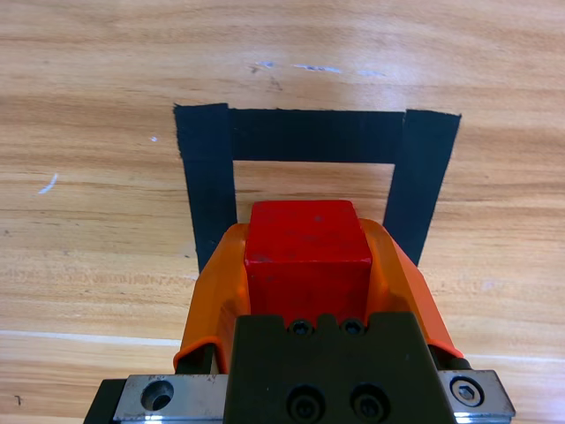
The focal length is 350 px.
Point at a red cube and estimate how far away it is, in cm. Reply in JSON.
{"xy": [306, 257], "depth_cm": 10.8}
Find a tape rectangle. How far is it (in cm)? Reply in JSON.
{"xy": [207, 177], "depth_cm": 14.0}
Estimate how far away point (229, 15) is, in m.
0.109
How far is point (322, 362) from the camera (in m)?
0.067
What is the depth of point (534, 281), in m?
0.160
